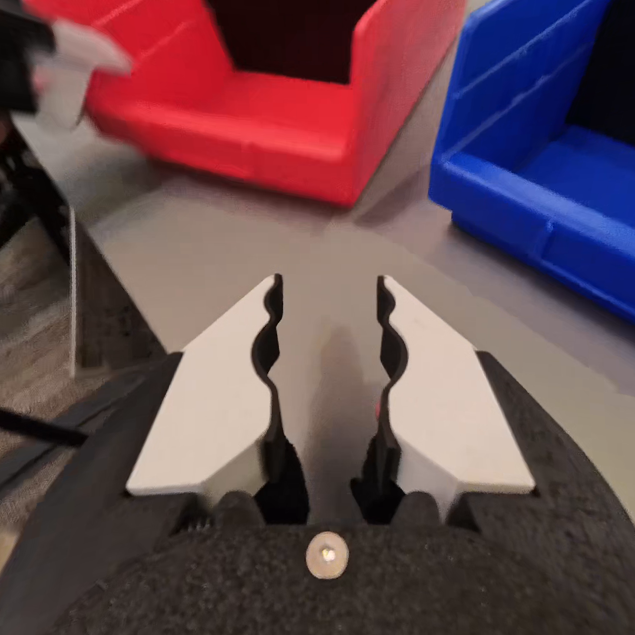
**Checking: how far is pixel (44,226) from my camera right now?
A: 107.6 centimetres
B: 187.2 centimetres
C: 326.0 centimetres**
A

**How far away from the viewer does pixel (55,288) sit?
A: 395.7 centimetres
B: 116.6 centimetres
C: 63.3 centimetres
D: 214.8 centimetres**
B

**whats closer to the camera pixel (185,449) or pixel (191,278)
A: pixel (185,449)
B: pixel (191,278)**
A

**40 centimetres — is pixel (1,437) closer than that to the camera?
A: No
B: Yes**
A

